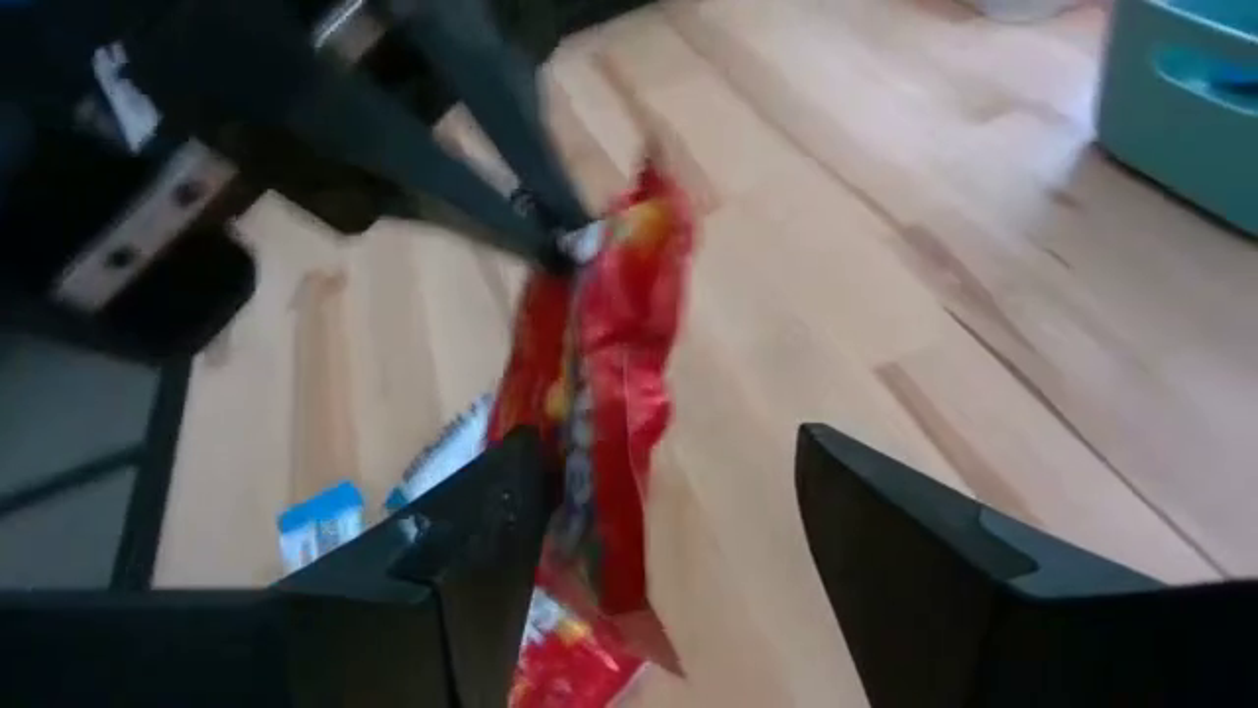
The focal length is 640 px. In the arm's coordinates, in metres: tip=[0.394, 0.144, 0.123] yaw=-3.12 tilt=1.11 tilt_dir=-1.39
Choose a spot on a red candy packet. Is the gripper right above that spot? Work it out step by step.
Red candy packet: at (582, 390)
Where the gripper would land: (688, 462)
Gap right in the image ≈ -0.011 m
Gap up in the image ≈ 0.000 m
Image right, in the arm's axes = (cos(yaw), sin(yaw)) = (cos(-3.12), sin(-3.12)) = (-1.000, -0.022)
Image up, in the arm's axes = (-sin(yaw), cos(yaw)) = (0.022, -1.000)
Move = gap right * image right + gap up * image up = -0.011 * (-1.000, -0.022) + 0.000 * (0.022, -1.000) = (0.011, 0.000) m
Goal = tip + move = (0.394, 0.144) + (0.011, 0.000) = (0.405, 0.144) m
Distance to move = sqrt(0.011^2 + 0.000^2) = 0.011 m
Lined up (within 0.02 m)? 0.011 < 0.02, so yes
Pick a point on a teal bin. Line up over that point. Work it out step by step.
Teal bin: at (1176, 111)
Where the gripper would land: (688, 462)
Gap right in the image ≈ 0.191 m
Gap up in the image ≈ 0.184 m
Image right, in the arm's axes = (cos(yaw), sin(yaw)) = (cos(-3.12), sin(-3.12)) = (-1.000, -0.022)
Image up, in the arm's axes = (-sin(yaw), cos(yaw)) = (0.022, -1.000)
Move = gap right * image right + gap up * image up = 0.191 * (-1.000, -0.022) + 0.184 * (0.022, -1.000) = (-0.187, -0.188) m
Goal = tip + move = (0.394, 0.144) + (-0.187, -0.188) = (0.207, -0.044) m
Distance to move = sqrt((-0.187)^2 + (-0.188)^2) = 0.265 m
Lined up before the move (within 0.02 m)? 0.265 >= 0.02, so no
